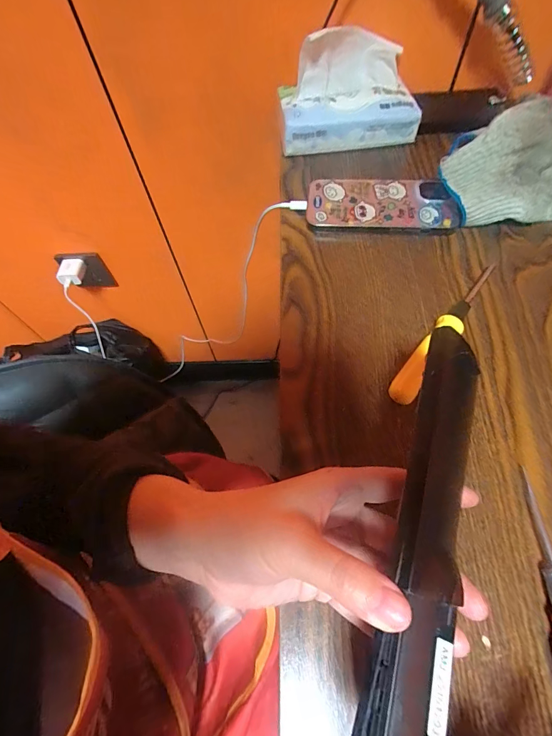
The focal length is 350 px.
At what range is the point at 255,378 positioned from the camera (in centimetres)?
105.0

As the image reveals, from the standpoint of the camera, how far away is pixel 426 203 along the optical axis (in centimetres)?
33.6

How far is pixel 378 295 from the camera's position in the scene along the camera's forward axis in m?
0.305

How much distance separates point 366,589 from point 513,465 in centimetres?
15.9

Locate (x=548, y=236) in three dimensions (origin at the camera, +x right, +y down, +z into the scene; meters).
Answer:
(0.249, -0.120, 0.320)

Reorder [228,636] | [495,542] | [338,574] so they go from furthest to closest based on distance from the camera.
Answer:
[228,636] > [495,542] > [338,574]

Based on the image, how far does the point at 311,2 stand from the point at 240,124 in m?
0.188

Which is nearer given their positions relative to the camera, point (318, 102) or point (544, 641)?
point (544, 641)

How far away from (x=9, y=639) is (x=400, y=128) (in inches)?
20.48

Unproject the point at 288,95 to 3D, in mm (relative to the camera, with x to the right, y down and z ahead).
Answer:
(14, -289, 370)

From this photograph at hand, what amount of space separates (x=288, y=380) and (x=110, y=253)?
0.709 metres

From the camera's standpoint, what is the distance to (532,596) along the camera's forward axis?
198 mm

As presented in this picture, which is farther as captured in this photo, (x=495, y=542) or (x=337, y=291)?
(x=337, y=291)

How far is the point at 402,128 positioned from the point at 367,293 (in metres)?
0.210

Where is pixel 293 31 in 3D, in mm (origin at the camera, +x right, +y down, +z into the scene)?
(21, -401, 417)

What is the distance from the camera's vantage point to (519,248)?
1.028 feet

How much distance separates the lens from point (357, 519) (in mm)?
184

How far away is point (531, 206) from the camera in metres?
0.305

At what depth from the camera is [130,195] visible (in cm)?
64.3

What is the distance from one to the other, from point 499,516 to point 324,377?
14.4 cm

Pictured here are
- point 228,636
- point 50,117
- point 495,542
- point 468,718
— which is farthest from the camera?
point 50,117

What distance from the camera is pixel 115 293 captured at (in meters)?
0.917

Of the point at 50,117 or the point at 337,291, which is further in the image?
the point at 50,117
